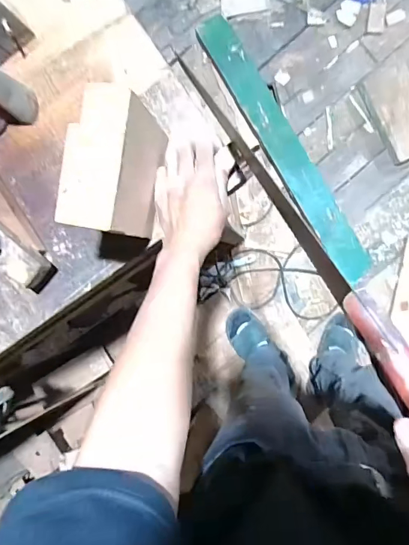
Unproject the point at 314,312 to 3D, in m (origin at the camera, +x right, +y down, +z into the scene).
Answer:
(0.373, 0.137, 1.392)

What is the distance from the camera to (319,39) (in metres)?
1.40

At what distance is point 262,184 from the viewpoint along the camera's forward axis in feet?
4.60

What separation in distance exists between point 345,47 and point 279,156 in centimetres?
45.2

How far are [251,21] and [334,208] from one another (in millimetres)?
724

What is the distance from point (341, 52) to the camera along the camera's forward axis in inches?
55.33

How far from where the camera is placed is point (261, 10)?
1434 mm

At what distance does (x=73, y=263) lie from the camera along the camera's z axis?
55.3 centimetres

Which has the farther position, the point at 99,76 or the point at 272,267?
the point at 272,267

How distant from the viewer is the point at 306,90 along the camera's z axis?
55.39 inches

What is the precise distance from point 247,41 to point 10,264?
129.7 cm

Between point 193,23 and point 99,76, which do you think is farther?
point 193,23

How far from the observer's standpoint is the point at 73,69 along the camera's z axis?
0.55 metres

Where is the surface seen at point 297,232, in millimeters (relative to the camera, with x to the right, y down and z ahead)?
(317, -138, 1405)

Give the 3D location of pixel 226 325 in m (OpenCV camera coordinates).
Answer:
(0.072, 0.174, 1.348)

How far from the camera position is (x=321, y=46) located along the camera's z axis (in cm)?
140.3

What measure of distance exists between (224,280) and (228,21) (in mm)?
894

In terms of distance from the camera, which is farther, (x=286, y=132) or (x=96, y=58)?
(x=286, y=132)

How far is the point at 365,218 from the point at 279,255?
0.32 m

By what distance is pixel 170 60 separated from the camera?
4.736 ft

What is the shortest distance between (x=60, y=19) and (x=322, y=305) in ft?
3.70
